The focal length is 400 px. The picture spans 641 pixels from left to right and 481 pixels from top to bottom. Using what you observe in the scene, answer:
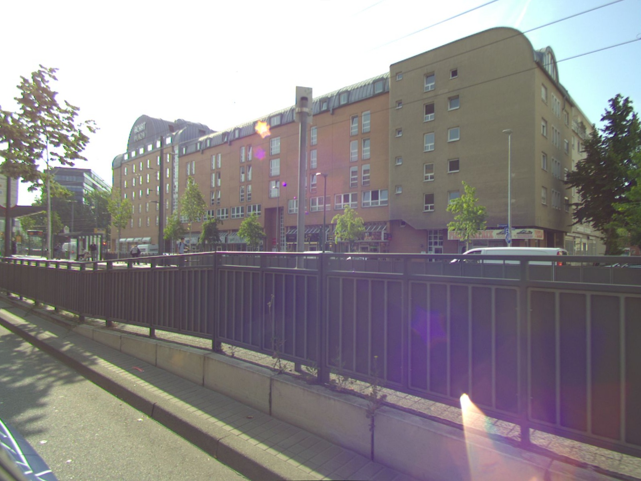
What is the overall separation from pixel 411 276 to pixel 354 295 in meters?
2.75

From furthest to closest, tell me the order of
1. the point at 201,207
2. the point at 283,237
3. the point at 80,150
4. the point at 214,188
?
the point at 214,188, the point at 283,237, the point at 201,207, the point at 80,150

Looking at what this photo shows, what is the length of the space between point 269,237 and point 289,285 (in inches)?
1512

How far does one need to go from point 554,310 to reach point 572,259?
14.4ft

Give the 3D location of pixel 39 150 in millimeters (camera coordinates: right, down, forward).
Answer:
(-7219, -2229, 10379)

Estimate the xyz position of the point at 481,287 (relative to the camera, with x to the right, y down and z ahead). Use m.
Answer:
(6.05, 1.71, 14.91)

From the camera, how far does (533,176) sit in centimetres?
3024

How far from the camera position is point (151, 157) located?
77.7 m

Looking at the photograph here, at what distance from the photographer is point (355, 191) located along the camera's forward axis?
4287 cm

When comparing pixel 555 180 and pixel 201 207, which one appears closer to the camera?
pixel 201 207

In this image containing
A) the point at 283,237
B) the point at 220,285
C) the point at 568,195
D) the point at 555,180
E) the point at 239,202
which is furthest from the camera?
the point at 239,202

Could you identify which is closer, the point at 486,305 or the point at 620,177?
the point at 486,305

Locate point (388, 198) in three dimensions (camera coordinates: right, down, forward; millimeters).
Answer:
(6730, -4013, 39284)

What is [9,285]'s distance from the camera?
33.6 ft

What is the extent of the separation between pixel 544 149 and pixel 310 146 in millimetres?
34878

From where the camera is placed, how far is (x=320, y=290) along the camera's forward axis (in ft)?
49.2

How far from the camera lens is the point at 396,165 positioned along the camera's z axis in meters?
38.7

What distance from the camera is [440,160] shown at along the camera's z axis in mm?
35438

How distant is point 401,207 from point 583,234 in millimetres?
27433

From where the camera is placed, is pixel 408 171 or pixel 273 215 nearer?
pixel 408 171

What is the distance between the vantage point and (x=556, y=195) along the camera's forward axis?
35.1 metres

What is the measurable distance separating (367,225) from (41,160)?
34391mm

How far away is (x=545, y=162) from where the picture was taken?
32.8 m
